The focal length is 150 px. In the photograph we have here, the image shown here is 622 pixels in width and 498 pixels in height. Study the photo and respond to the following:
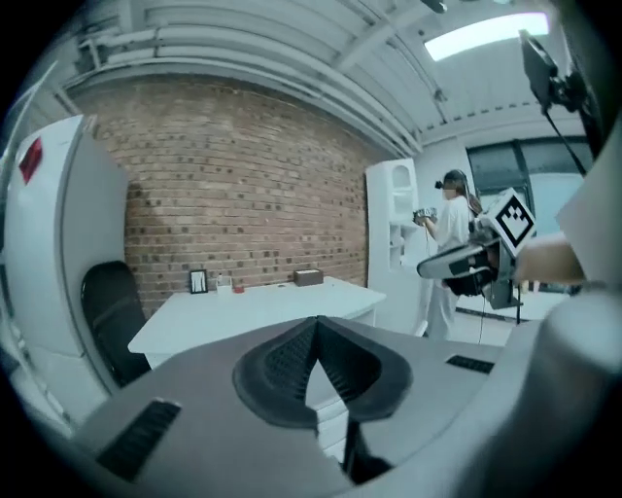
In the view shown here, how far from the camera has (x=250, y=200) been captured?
95.2cm

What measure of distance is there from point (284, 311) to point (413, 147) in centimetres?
270.4

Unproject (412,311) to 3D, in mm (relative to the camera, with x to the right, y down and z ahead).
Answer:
(921, 607, 1145)

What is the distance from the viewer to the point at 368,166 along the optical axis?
165.4 centimetres

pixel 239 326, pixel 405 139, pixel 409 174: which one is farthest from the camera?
pixel 405 139

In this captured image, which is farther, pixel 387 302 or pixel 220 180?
pixel 387 302

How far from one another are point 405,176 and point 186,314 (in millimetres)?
1892

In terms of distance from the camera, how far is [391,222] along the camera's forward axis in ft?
4.472

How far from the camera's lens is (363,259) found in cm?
162.0

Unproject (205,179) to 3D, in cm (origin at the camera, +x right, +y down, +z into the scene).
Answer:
(-69.7, -43.4, 77.8)

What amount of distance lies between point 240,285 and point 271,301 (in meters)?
0.323

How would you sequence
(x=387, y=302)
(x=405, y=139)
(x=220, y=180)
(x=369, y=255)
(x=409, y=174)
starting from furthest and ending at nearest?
(x=405, y=139)
(x=369, y=255)
(x=387, y=302)
(x=409, y=174)
(x=220, y=180)

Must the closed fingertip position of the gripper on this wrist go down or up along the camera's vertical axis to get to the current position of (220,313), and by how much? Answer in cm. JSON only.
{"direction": "down", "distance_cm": 25.7}

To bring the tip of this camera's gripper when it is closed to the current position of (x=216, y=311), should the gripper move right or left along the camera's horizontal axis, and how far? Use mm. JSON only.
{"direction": "left", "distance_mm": 467}

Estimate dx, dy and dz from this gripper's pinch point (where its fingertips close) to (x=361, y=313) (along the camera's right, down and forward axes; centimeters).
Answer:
(25.0, 31.1, 62.2)

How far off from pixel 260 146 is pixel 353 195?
3.315 ft

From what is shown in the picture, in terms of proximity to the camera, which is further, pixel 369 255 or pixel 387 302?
pixel 369 255

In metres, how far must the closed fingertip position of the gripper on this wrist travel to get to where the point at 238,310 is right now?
0.684

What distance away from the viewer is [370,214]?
5.015ft

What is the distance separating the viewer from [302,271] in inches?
41.68

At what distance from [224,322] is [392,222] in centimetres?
154.2

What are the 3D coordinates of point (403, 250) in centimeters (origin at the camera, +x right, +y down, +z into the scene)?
(143.5, 6.4, 211.2)

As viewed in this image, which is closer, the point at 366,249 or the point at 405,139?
the point at 366,249

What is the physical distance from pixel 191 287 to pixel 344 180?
1580mm

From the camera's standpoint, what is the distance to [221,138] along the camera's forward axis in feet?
2.609

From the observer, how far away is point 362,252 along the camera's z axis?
1.610m

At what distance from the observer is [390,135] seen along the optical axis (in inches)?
60.69
